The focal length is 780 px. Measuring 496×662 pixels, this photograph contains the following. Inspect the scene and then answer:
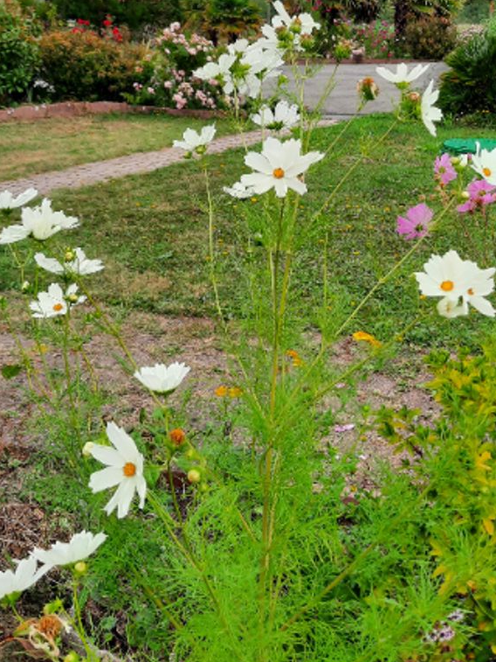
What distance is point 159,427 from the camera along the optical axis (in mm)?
2131

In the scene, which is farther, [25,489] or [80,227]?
[80,227]

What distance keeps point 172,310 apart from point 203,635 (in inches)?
99.1

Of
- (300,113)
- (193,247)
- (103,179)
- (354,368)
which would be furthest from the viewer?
(103,179)

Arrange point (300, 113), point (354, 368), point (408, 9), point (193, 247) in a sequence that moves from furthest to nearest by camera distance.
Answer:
point (408, 9) → point (193, 247) → point (300, 113) → point (354, 368)

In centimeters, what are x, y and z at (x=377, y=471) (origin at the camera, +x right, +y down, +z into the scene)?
(35, 38, 215)

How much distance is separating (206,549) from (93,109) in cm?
984

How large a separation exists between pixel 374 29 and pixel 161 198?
14.6 metres

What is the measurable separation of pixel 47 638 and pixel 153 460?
728mm

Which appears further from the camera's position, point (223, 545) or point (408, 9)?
point (408, 9)

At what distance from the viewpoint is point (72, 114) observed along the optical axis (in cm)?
1021

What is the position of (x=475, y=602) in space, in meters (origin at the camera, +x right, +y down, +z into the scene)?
(0.40, 0.48, 1.41)

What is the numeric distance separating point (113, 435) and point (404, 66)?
32.3 inches

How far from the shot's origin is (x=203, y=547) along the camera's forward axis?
1431mm

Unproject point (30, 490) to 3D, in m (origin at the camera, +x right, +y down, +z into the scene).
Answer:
(-0.60, 0.44, 2.22)

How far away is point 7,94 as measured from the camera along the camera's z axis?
10142mm

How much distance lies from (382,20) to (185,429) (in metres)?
18.5

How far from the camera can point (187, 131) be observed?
149 centimetres

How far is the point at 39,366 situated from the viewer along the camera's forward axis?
316cm

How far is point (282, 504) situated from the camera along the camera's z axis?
1.45 meters

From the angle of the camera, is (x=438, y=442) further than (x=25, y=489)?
No

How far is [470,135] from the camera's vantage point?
26.5 feet

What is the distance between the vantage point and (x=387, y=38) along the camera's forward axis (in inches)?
710
